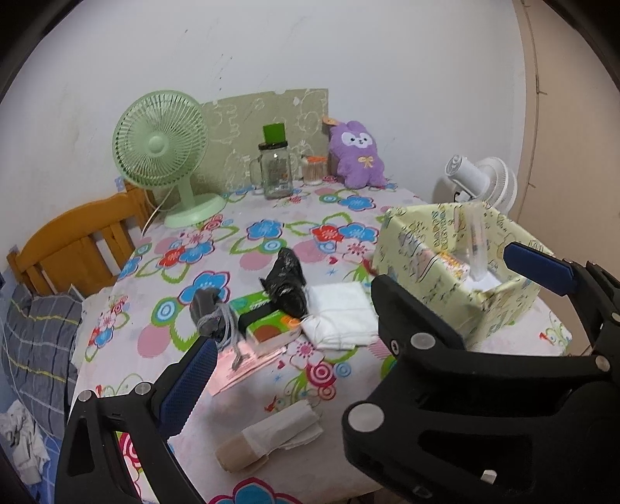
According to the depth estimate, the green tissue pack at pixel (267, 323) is 23.2 centimeters from the camera.
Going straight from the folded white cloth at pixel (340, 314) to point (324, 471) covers 15.3 centimeters.
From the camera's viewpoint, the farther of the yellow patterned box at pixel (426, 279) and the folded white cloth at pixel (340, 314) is the folded white cloth.
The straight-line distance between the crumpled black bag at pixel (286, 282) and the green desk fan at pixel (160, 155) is 37.3 centimeters.
